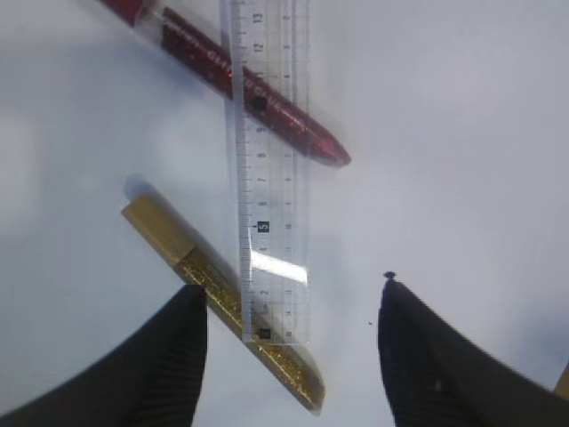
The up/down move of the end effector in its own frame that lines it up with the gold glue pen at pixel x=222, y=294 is 0.036 m down.
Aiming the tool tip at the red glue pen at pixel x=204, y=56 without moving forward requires 0.033 m to the left and 0.063 m up.
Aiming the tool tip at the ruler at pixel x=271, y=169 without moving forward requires 0.008 m to the left and 0.018 m up.
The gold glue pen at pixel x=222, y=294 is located 0.080 m from the end effector's fingertips.
